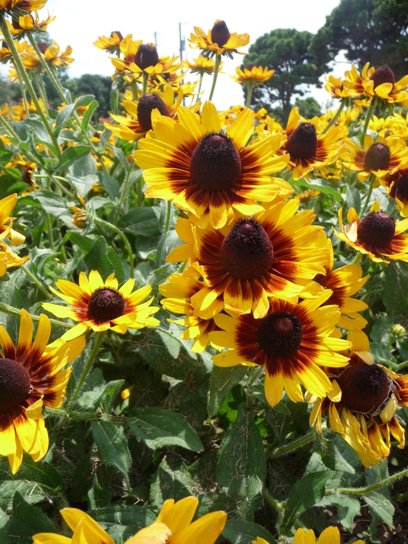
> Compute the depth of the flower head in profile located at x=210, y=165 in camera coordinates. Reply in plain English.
Close to 34.6 centimeters.
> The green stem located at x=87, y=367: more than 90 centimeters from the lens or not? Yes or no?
No.
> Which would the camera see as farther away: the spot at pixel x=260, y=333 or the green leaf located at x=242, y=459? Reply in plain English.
the green leaf located at x=242, y=459
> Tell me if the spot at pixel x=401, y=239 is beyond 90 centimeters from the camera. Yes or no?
No.
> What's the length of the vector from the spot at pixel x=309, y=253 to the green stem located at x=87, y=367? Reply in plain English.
Straight line: 16.3 centimeters.
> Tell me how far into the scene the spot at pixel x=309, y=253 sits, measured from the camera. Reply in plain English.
It's roughly 33.5 centimeters from the lens.
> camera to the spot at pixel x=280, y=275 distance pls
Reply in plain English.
Estimated at 33.7 centimeters.
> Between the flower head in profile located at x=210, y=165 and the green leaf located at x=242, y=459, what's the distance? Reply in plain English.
About 20.1 centimeters.
